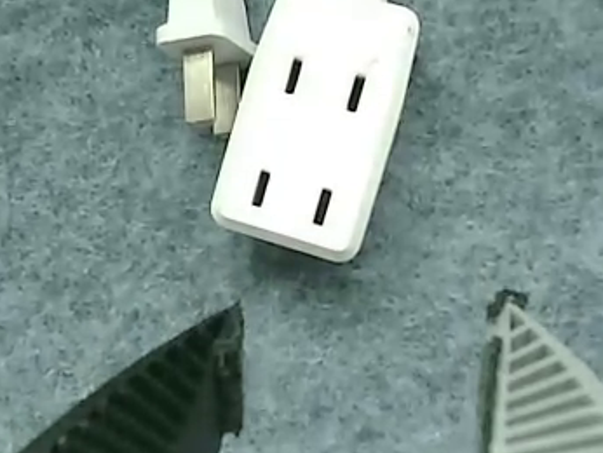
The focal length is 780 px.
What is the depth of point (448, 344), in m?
0.162
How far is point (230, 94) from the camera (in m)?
0.156
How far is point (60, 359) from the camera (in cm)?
17.8
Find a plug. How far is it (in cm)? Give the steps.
Pixel: (319, 117)
Edge pixels: (246, 81), (396, 126)
Size in pixels = √((396 − 246)² + (126 − 81)²) = 157 px
Real size ≈ 2.9 cm
Depth = focal length × real size ÷ size in pixels = 780 × 2.9 ÷ 157 = 14.4 cm
